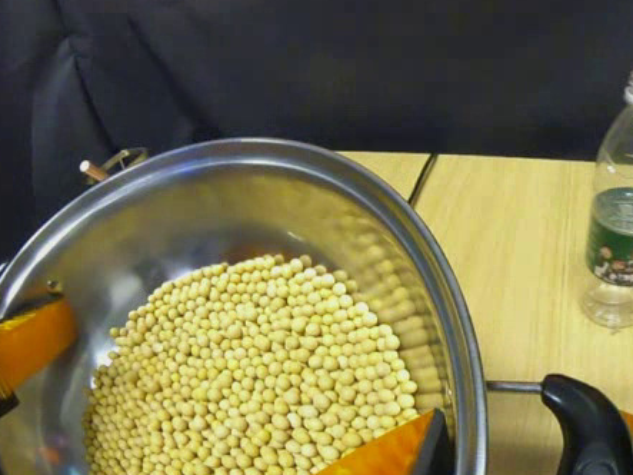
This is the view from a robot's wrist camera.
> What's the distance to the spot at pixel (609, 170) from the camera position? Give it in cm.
Somewhere near 22.1 cm.
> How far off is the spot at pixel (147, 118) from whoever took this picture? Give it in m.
The camera is 0.806 m from the spot at pixel (147, 118).
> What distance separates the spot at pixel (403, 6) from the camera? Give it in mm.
Its depth is about 506 mm.
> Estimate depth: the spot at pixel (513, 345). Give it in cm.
That's 30.6 cm.
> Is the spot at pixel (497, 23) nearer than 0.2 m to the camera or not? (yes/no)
no
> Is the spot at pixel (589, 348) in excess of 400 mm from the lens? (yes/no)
no
